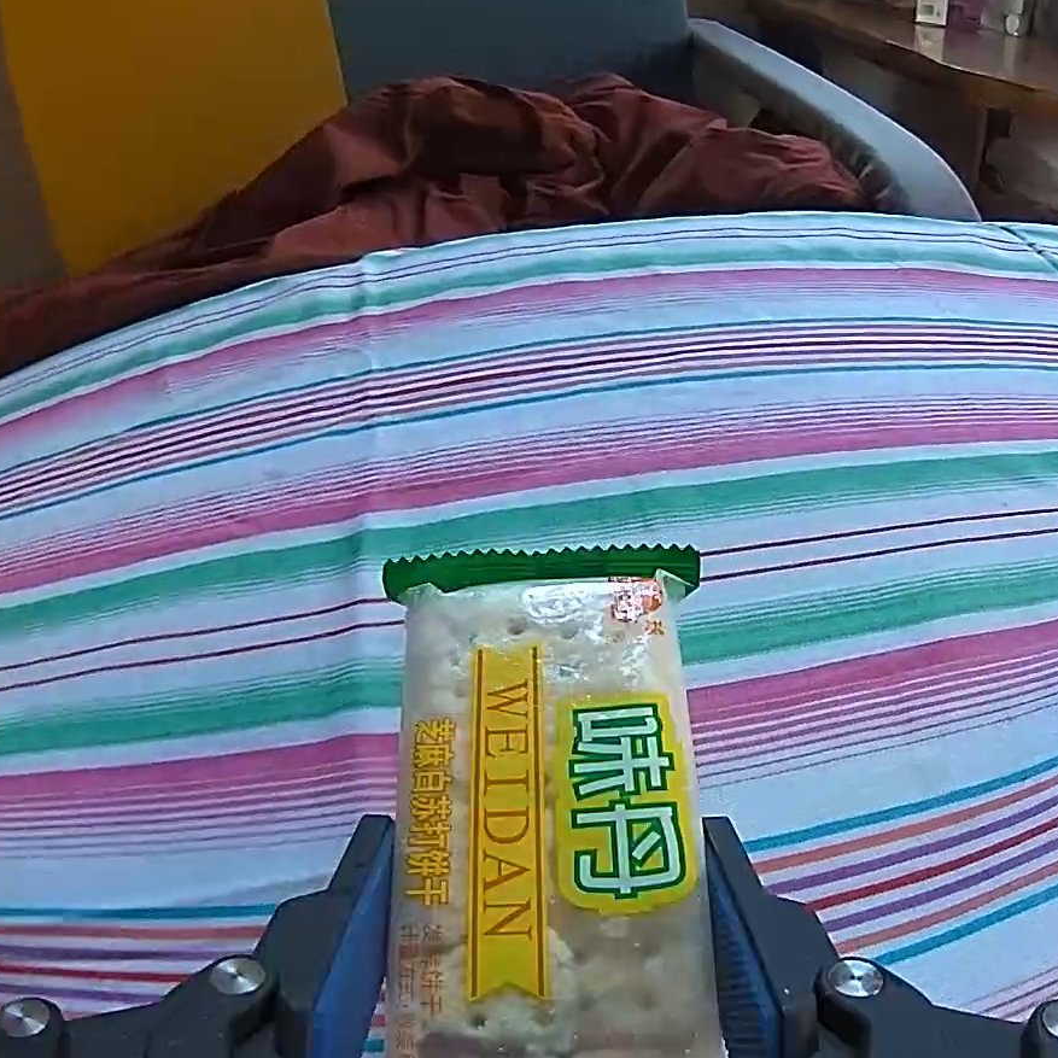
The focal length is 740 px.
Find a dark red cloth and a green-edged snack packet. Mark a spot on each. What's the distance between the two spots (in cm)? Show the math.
Dark red cloth: at (427, 162), depth ≈ 40.0 cm
Green-edged snack packet: at (548, 978), depth ≈ 9.6 cm
Difference in the image plane ≈ 36.0 cm
Depth difference = 40.0 - 9.6 = 30.4 cm
Total distance = sqrt(difference in the image plane^2 + depth difference^2) = sqrt(36.0^2 + 30.4^2) = 47.1 cm
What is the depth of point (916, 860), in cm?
13.9
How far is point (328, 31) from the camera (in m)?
0.54
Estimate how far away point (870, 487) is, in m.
0.20
